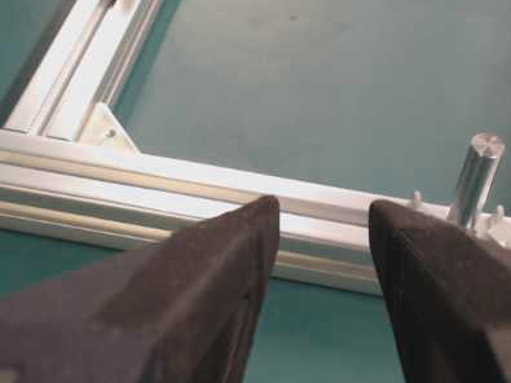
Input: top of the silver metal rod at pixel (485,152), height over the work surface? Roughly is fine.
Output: 3 inches
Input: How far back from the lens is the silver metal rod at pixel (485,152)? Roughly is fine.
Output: 11 inches
